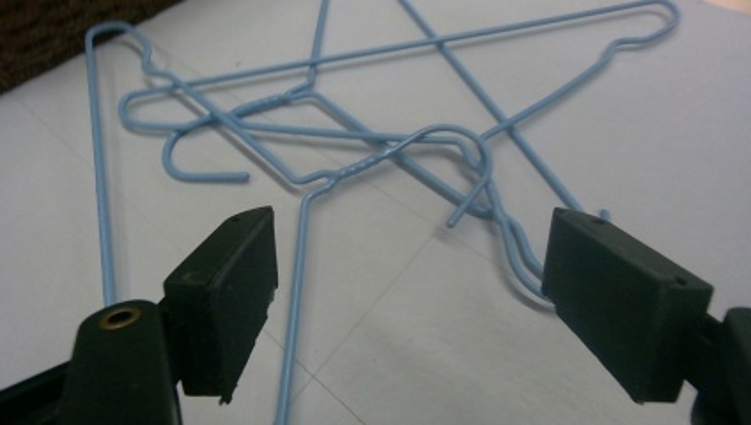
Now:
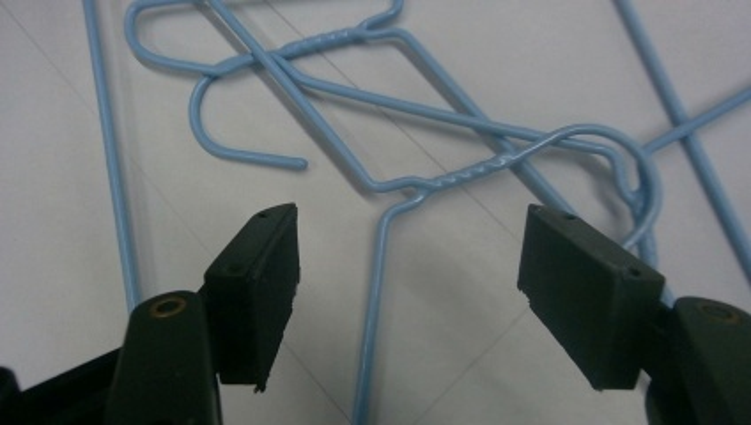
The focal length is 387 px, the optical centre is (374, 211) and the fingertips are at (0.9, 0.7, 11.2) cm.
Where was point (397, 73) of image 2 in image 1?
[312, 118]
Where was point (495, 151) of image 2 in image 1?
[381, 152]
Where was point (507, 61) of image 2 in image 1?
[384, 100]
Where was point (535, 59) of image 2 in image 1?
[402, 97]
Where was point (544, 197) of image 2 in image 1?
[421, 177]
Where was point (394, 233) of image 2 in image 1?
[314, 213]
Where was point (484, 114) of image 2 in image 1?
[371, 131]
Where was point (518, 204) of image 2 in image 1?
[403, 184]
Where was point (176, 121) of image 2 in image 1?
[152, 164]
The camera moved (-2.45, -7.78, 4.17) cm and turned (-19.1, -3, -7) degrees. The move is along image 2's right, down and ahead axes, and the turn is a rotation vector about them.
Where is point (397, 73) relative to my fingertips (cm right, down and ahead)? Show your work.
Match in image 1: (312, 118)
Lens distortion: small
Without the rotation = (312, 118) rotated by (19.1, 3, 7) degrees = (347, -42)
Disparity in y = -42 - 73 = -115 px
Pixels from centre = -42 - 211 = -253 px
Depth = (focal length * move down - pixels from centre * move ahead) / disparity = (387 * (-7.78) - (-253) * 4.17) / (-115) = (-3010.86 - (-1055.01)) / (-115) = -1955.85 / (-115) = 17.0 cm
Right of the camera = (x - centre x) * depth / focal length = (397 - 374) * 17.0 / 387 = 1.0 cm
Down from the camera = (y - centre y) * depth / focal length = (73 - 211) * 17.0 / 387 = -6.1 cm
Offset = (right, down, depth) - fingertips = (1.0, -6.1, 17.0) - (0.9, 0.7, 11.2) = (0.1, -6.8, 5.8) cm
If I closed now, would that point be between the fingertips? no
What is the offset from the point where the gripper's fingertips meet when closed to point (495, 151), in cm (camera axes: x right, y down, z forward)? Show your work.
Match in image 1: (381, 152)
Lens distortion: small
Without the rotation = (381, 152) rotated by (19.1, 3, 7) degrees = (420, 10)
Disparity in y = 10 - 151 = -141 px
Pixels from centre = 10 - 211 = -201 px
Depth = (focal length * move down - pixels from centre * move ahead) / disparity = (387 * (-7.78) - (-201) * 4.17) / (-141) = (-3010.86 - (-838.17)) / (-141) = -2172.69 / (-141) = 15.4 cm
Right of the camera = (x - centre x) * depth / focal length = (495 - 374) * 15.4 / 387 = 4.8 cm
Down from the camera = (y - centre y) * depth / focal length = (151 - 211) * 15.4 / 387 = -2.4 cm
Offset = (right, down, depth) - fingertips = (4.8, -2.4, 15.4) - (0.9, 0.7, 11.2) = (3.9, -3.1, 4.2) cm
If I closed now, would that point be between the fingertips? no
